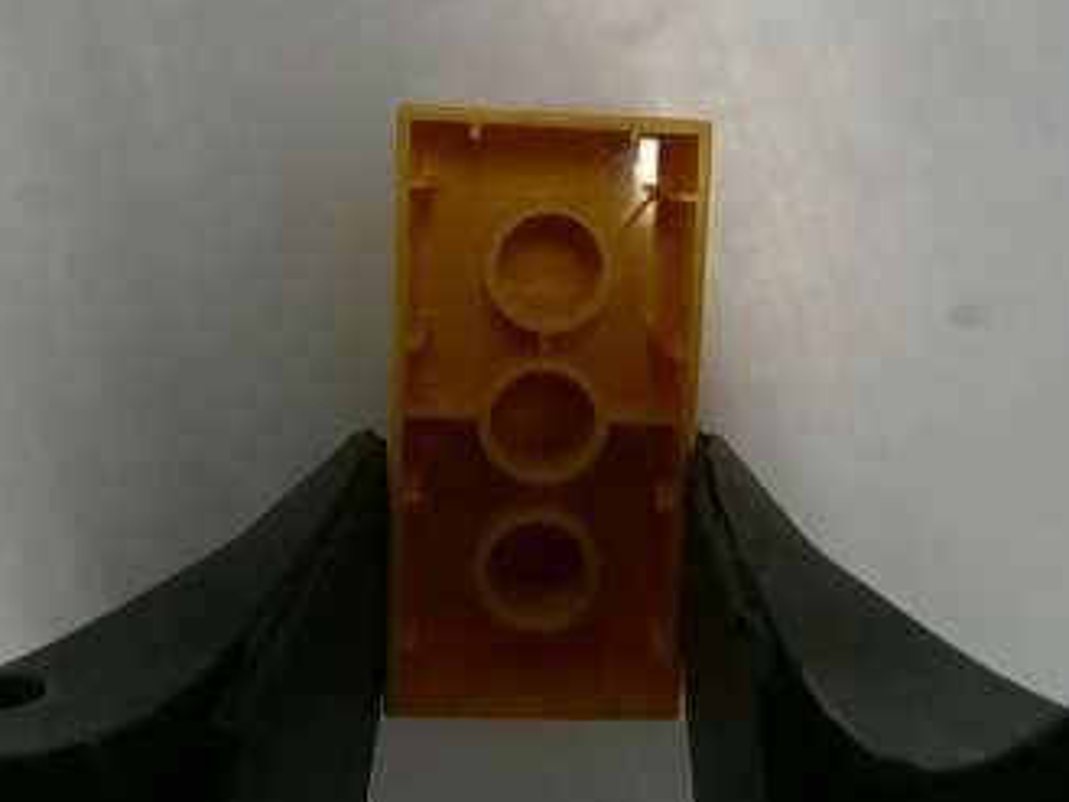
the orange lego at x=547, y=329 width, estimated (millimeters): 31
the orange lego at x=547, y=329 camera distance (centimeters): 13
